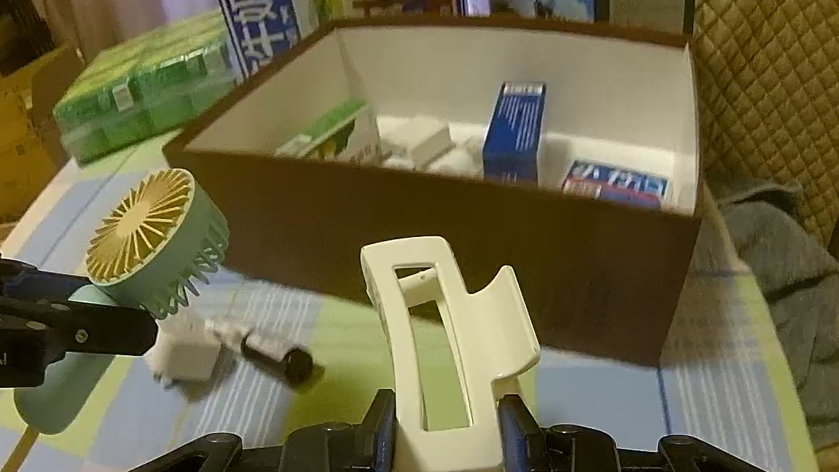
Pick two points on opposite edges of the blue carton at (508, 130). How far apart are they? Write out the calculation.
Actual size ~ 3.9 cm
Edge pixels: (488, 129), (541, 134)
Size in pixels = sqrt((541 - 488)**2 + (134 - 129)**2) = 53 px
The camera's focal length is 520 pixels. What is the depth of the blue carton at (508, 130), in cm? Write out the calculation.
Depth = focal length * actual size / size in pixels = 520 * 3.9 / 53 = 38.3 cm
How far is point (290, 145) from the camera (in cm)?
41.3
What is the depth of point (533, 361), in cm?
13.5
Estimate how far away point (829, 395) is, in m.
0.545
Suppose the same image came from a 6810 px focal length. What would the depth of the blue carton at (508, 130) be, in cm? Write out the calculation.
Depth = focal length * actual size / size in pixels = 6810 * 3.9 / 53 = 501.1 cm
